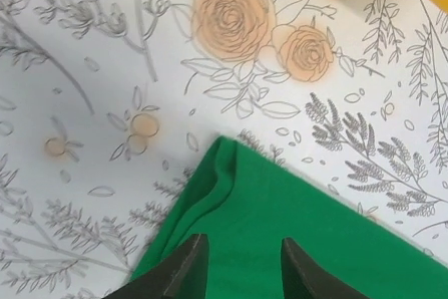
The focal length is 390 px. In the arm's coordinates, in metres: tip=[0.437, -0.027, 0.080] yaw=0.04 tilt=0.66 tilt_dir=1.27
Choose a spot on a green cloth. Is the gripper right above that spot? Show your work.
Green cloth: pixel (240, 199)
Where the gripper would land: (216, 206)
Error right in the image ≈ 0.012 m
Error up in the image ≈ 0.004 m
Image right, in the arm's axes = (cos(yaw), sin(yaw)) = (cos(0.04), sin(0.04)) = (0.999, 0.040)
Image up, in the arm's axes = (-sin(yaw), cos(yaw)) = (-0.040, 0.999)
Move = error right × image right + error up × image up = 0.012 × (0.999, 0.040) + 0.004 × (-0.040, 0.999) = (0.012, 0.004) m
New position = tip + move = (0.437, -0.027) + (0.012, 0.004) = (0.449, -0.023) m
Distance to move = √(0.012² + 0.004²) = 0.013 m
Lined up (within 0.02 m)? 0.013 < 0.02, so yes
